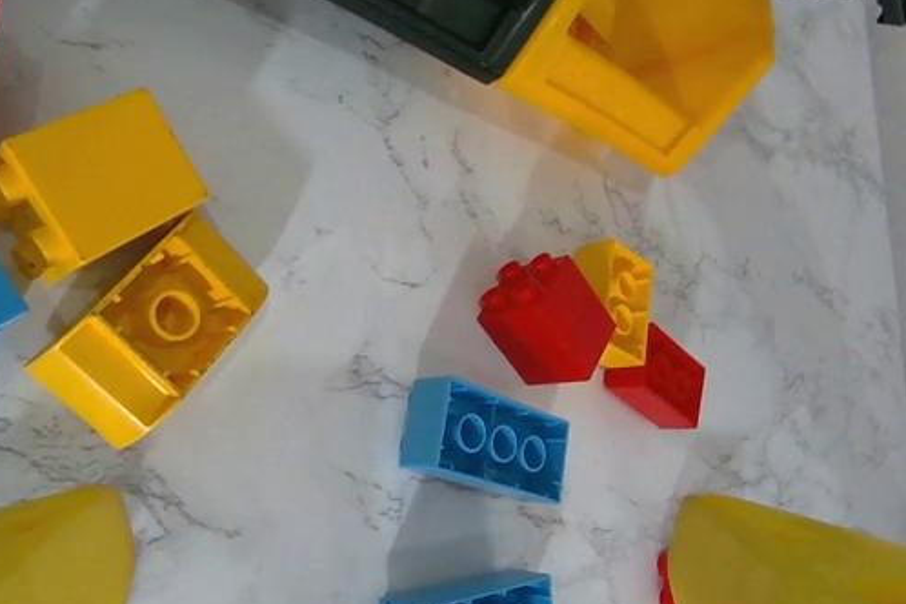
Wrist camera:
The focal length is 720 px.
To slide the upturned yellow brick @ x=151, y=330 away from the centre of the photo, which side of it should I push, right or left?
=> right
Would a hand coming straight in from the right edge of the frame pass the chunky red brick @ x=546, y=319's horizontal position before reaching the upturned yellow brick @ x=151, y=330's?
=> yes
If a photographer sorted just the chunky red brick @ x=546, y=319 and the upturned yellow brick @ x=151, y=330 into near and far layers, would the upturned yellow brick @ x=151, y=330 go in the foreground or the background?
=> the foreground
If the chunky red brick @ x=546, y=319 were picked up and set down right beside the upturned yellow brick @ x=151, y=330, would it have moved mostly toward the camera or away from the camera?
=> toward the camera
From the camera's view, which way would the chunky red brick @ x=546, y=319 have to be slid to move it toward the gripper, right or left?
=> left
